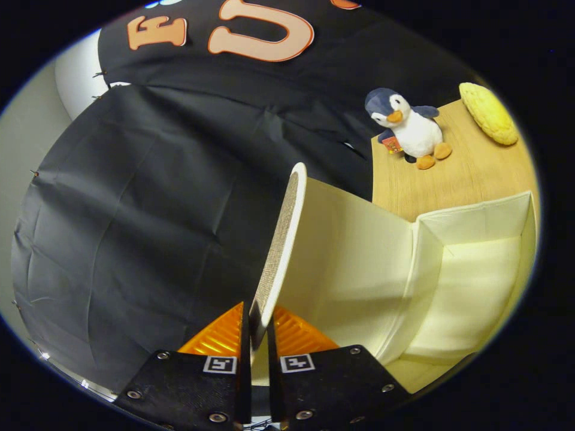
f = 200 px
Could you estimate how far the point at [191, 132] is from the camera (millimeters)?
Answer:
652 mm
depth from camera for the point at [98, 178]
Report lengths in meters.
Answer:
0.487 m
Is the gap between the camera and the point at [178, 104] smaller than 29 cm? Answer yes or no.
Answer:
no
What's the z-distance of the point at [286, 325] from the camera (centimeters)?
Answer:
10.1 cm
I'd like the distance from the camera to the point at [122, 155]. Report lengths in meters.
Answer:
0.544 m
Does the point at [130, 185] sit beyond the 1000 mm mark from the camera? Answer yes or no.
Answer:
no
